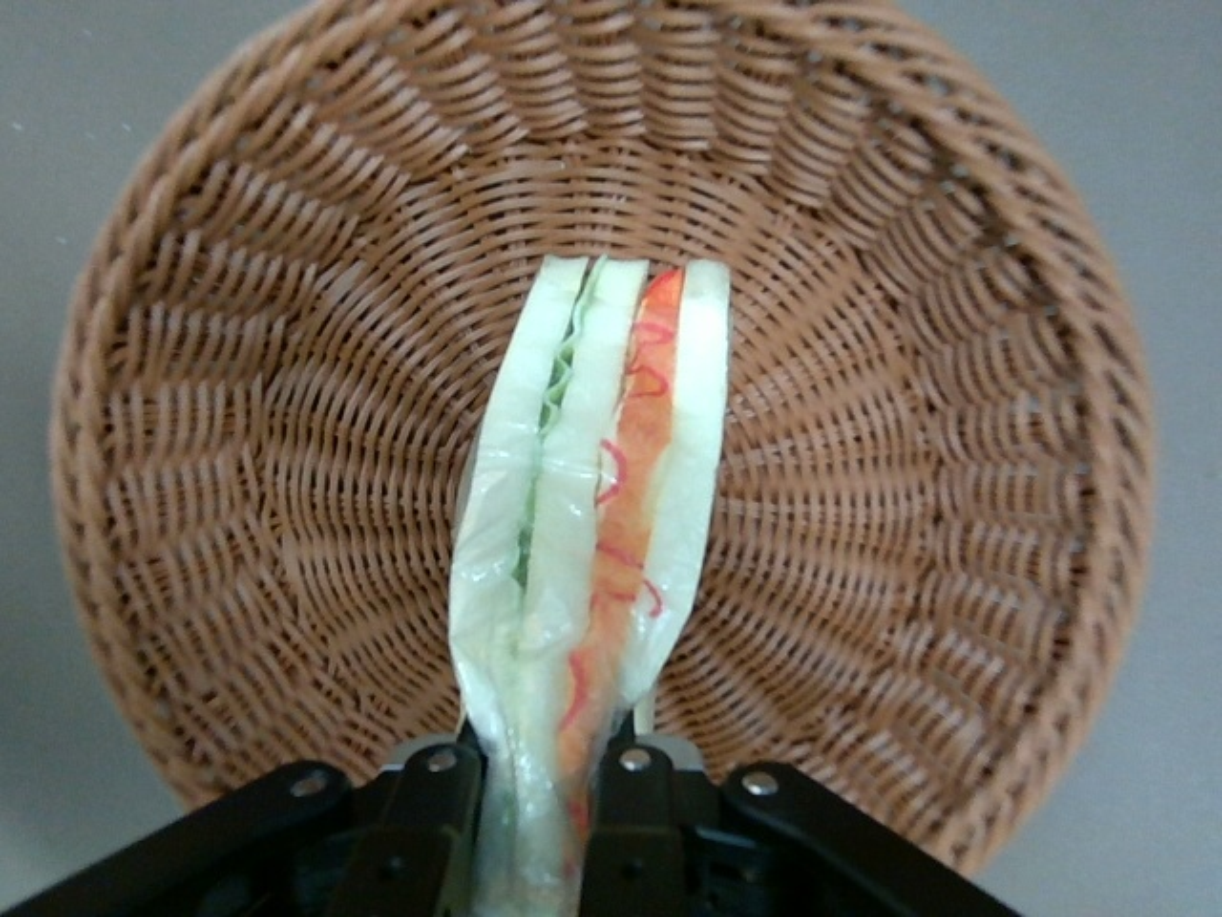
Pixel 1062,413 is 5.3 centimeters above the table.
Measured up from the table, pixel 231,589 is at 2.5 centimeters.
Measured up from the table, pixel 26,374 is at 0.0 centimeters.
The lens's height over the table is 24.6 centimeters.
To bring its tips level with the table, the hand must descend 9.6 centimeters.
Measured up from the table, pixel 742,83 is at 4.1 centimeters.
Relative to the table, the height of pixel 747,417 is 1.6 centimeters.
